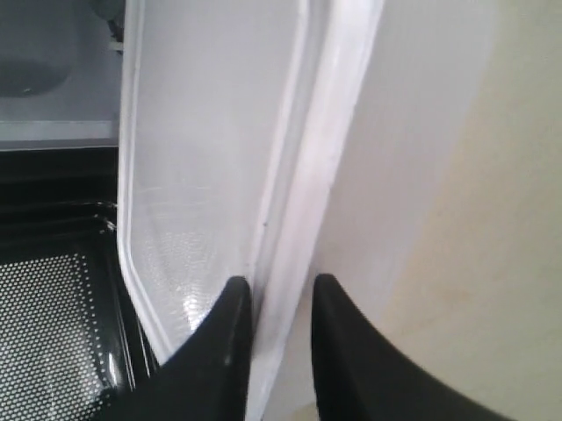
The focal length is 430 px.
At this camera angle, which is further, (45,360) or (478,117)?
(45,360)

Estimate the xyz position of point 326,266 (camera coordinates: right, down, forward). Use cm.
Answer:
(1.8, 2.9, 16.6)

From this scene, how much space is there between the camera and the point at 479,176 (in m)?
0.128

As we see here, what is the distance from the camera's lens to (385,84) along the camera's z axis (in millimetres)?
155

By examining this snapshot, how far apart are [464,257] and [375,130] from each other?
0.054 m

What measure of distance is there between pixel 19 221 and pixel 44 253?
0.90 inches

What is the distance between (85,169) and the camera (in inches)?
9.99

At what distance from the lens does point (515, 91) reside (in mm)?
118

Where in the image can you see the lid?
[202, 157]

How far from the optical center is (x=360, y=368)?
0.074m

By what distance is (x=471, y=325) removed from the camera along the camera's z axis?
5.23 inches

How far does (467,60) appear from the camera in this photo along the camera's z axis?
12.9 cm

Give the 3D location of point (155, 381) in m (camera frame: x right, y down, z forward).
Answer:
(-0.020, 0.030, 0.069)

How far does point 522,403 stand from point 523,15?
105 millimetres

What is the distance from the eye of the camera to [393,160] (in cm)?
15.4

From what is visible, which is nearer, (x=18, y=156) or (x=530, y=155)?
(x=530, y=155)

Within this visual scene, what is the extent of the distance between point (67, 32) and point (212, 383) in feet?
0.960

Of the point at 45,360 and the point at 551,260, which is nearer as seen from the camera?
the point at 551,260
